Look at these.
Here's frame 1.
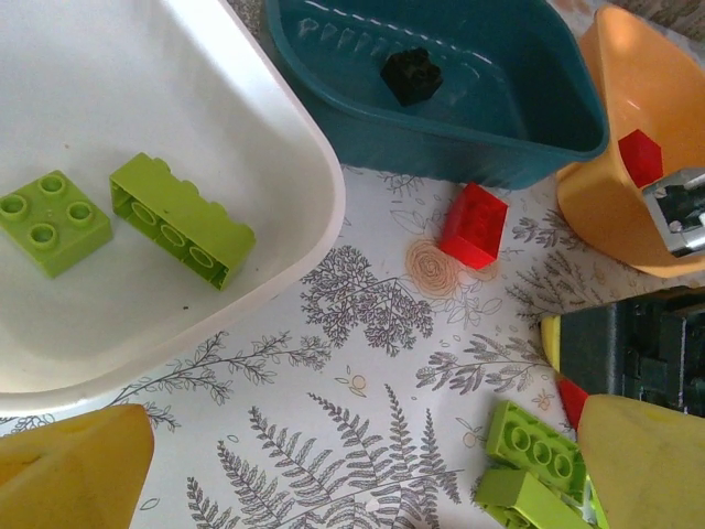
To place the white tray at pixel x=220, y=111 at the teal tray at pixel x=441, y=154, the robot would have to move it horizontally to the right in the image.
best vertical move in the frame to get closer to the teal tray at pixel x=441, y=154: up
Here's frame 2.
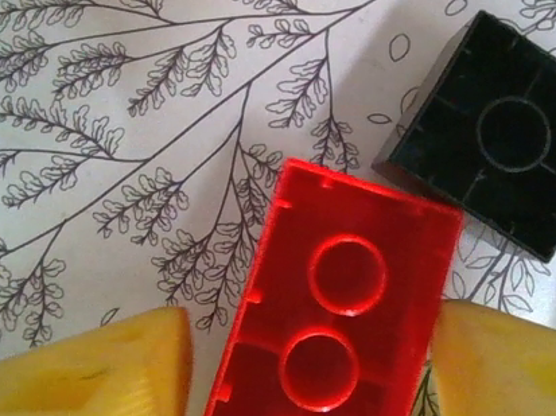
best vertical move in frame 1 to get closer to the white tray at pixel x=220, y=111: up
